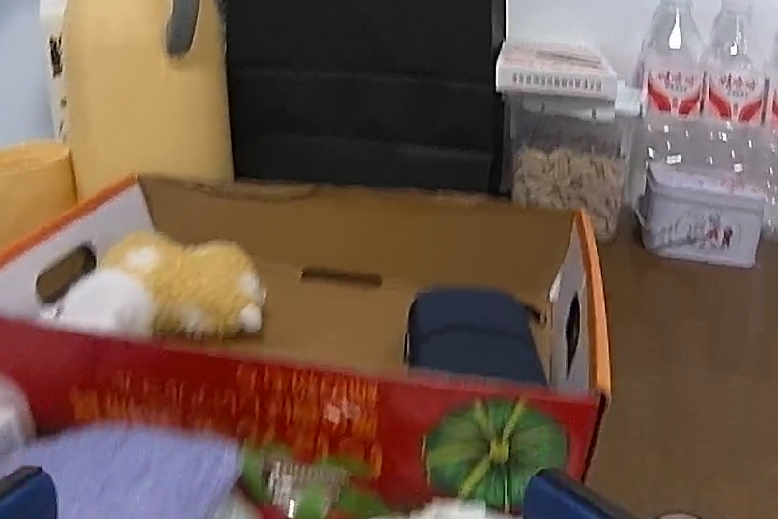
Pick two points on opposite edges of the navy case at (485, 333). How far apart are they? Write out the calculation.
True size ≈ 7.2 cm
Endpoints: (407, 323), (533, 340)
Apparent size = √((533 − 407)² + (340 − 323)²) = 127 px
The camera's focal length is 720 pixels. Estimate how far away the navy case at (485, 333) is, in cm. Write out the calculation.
Depth = focal length × true size / apparent size = 720 × 7.2 / 127 = 40.8 cm
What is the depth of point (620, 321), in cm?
45.6
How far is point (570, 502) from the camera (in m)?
0.115
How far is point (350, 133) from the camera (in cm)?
64.6
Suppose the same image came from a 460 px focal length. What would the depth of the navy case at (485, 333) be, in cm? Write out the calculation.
Depth = focal length × true size / apparent size = 460 × 7.2 / 127 = 26.1 cm
